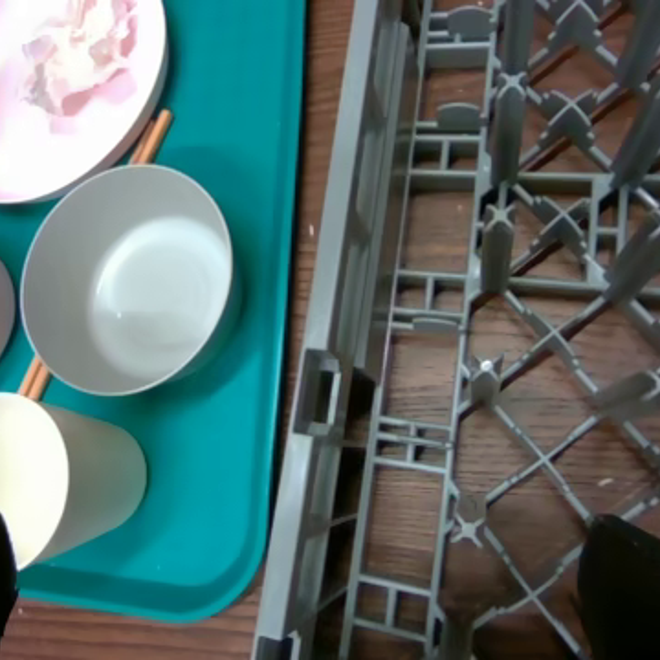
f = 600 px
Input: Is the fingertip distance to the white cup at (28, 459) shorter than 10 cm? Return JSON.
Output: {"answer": false}
